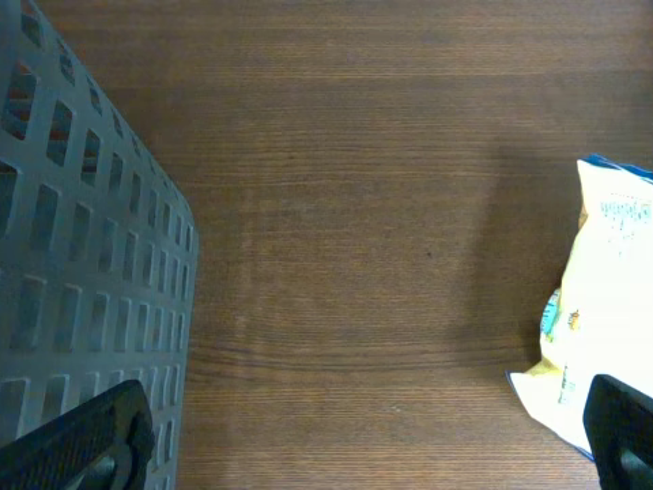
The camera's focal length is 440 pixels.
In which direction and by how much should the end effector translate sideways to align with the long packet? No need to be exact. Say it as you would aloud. Seventeen centimetres right.
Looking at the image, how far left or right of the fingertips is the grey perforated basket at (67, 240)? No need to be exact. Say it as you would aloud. Thirteen centimetres left.
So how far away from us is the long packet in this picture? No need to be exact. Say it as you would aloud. Thirty-one centimetres.
